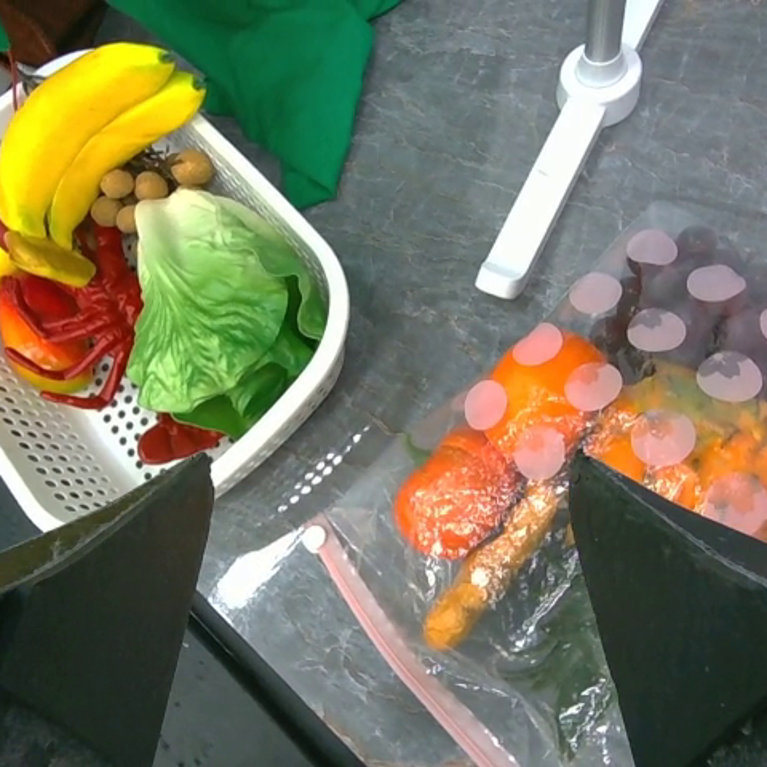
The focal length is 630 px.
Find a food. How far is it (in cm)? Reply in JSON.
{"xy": [453, 502], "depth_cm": 32.0}
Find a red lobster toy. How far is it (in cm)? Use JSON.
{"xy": [111, 299], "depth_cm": 44.5}
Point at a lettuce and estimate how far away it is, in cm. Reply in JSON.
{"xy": [232, 320], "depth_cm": 35.9}
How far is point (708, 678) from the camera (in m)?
0.084
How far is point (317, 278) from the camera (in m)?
0.385
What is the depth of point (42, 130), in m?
0.403
